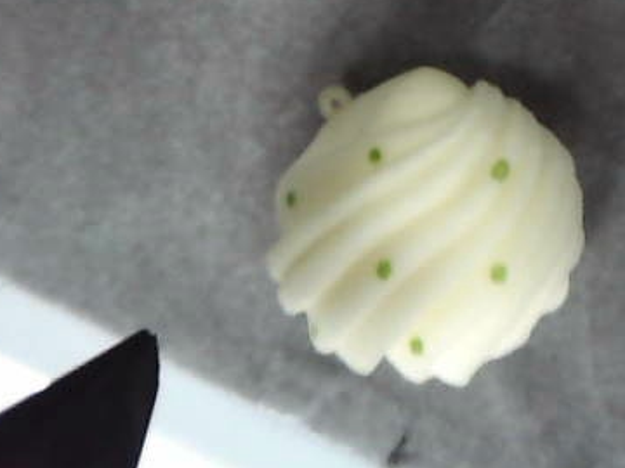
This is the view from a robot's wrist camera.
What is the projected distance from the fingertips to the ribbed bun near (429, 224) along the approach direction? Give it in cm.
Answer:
About 1.2 cm.
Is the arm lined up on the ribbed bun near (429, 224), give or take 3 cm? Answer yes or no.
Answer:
yes
